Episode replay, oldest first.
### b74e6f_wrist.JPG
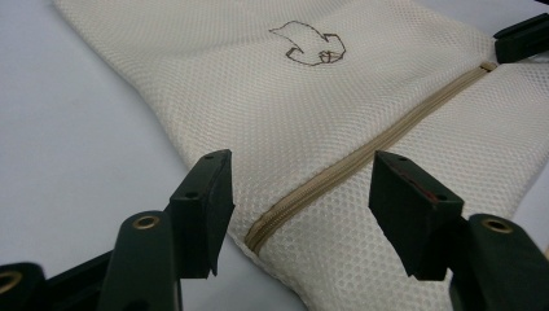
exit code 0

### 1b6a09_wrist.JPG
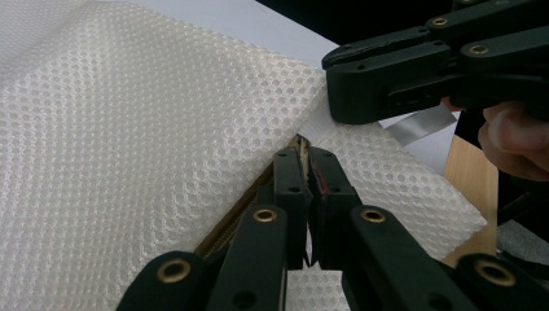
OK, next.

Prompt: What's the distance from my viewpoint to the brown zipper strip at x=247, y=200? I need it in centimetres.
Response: 11.0 centimetres

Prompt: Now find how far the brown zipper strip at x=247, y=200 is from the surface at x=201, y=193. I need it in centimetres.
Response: 1.8 centimetres

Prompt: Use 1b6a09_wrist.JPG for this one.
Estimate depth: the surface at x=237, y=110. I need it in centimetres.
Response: 12.1 centimetres

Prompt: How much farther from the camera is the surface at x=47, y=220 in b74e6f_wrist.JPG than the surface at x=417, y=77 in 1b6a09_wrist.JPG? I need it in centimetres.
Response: 3.6 centimetres

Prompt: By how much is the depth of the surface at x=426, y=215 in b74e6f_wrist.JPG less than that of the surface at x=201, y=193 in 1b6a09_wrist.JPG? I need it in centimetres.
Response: 3.6 centimetres

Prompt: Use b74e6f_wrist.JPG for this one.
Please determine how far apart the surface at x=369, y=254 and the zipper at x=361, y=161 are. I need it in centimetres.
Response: 6.4 centimetres

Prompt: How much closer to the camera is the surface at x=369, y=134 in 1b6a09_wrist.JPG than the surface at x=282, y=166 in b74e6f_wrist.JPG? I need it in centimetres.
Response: 4.2 centimetres

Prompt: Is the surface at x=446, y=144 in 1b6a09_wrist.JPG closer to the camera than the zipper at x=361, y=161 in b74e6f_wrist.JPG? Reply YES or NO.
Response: NO

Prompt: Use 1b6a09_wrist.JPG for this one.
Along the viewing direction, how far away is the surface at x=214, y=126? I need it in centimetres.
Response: 12.6 centimetres

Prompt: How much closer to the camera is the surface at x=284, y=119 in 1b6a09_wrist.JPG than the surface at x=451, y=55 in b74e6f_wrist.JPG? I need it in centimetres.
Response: 15.8 centimetres

